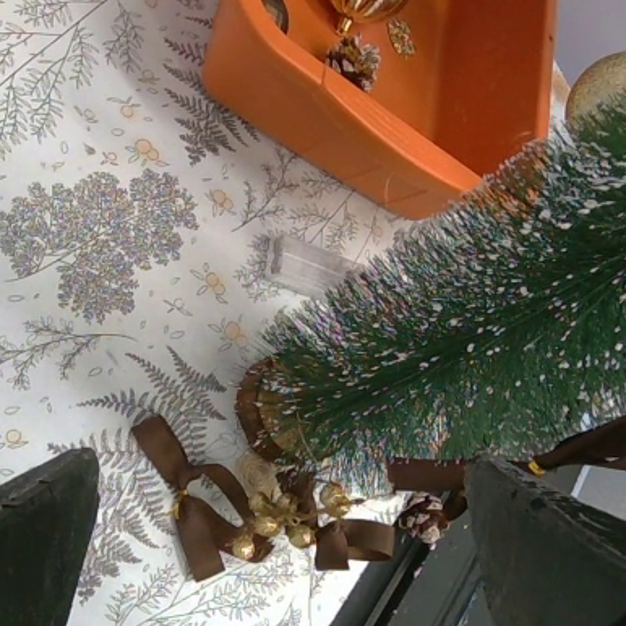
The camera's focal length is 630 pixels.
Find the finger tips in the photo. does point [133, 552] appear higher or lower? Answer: lower
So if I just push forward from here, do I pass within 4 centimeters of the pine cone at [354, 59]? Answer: no
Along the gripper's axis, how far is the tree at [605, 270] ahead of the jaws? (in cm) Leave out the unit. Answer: 5.8
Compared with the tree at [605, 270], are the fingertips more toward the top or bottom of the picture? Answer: bottom
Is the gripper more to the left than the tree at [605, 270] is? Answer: yes
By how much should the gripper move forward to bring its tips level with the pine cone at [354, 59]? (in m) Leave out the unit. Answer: 0.411
